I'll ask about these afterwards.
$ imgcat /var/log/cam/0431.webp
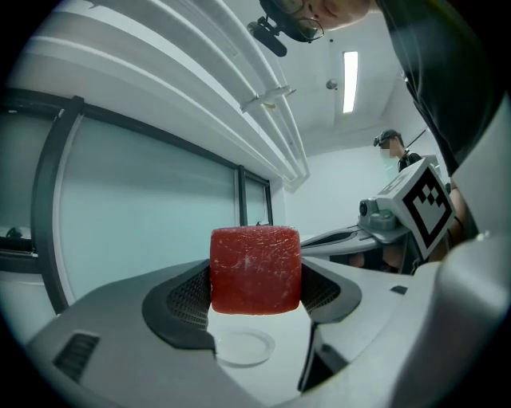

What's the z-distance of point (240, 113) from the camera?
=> Its depth is about 84 cm.
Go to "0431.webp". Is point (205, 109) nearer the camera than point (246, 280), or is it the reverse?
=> Point (246, 280) is closest.
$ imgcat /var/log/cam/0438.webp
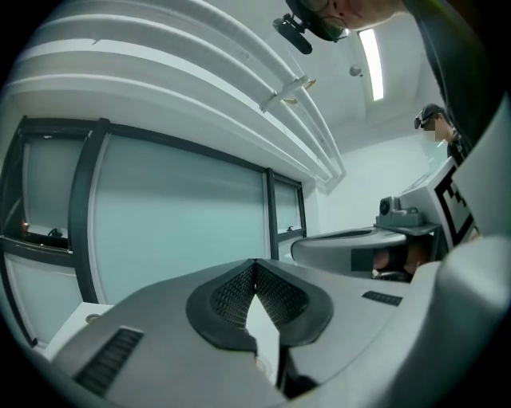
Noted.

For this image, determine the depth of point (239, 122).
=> That's 82 cm.
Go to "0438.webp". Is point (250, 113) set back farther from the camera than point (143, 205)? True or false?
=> true
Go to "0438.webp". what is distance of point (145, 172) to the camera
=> Estimated at 61 cm.
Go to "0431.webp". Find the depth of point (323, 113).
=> That's 187 cm.
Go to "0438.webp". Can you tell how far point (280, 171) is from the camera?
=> Roughly 140 cm from the viewpoint.
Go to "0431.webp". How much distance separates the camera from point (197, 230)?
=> 92 cm.
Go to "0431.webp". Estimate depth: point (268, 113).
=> Around 85 cm.
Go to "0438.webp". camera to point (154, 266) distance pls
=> It's roughly 58 cm from the lens.
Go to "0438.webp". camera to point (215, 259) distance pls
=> Maybe 87 cm.
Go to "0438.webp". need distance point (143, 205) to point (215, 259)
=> The distance is about 63 cm.
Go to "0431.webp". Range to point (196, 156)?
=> Close to 95 cm.
